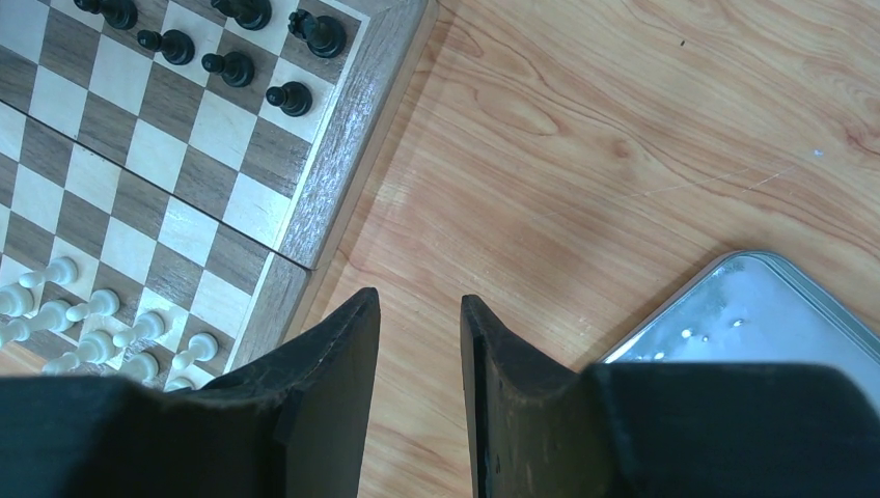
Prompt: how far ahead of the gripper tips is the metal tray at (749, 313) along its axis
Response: 3.0 cm

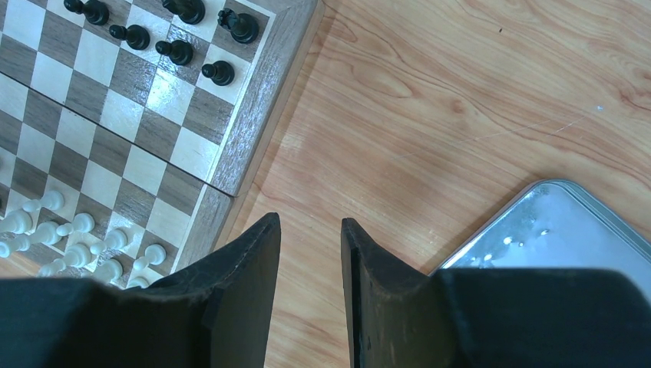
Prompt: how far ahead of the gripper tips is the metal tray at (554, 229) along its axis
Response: 3.4 cm

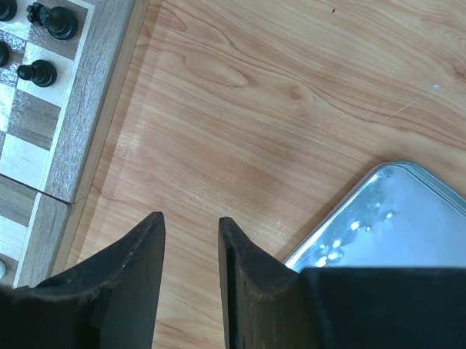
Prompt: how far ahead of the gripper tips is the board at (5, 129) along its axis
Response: 7.9 cm

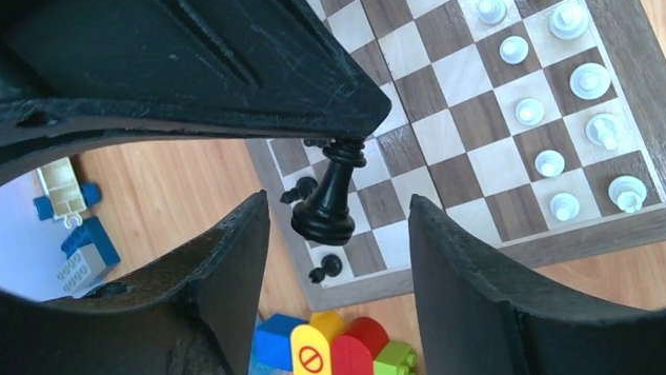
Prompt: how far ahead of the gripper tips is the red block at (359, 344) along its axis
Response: 2.2 cm

